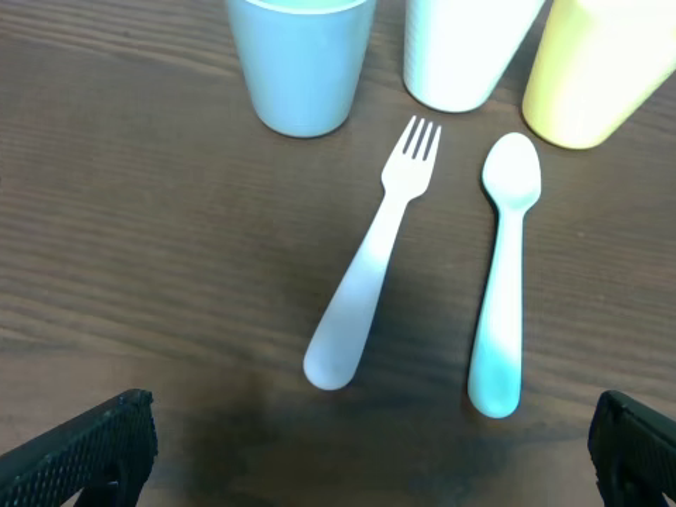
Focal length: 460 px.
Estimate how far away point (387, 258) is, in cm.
22.3
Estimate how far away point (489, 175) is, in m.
0.254
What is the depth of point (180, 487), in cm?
16.5
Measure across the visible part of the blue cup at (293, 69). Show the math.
Actual size ~ 5.9 cm
Edge pixels: (242, 69), (361, 69)
Size in pixels = 361 - 242 = 119 px
